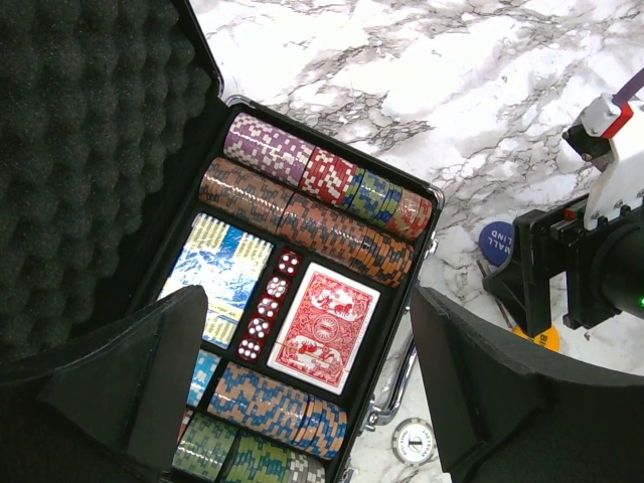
forward reach from the gripper tips to the black case at (151, 251) (inches): 4
end effector lateral offset to the black case at (151, 251) (inches): left: 5
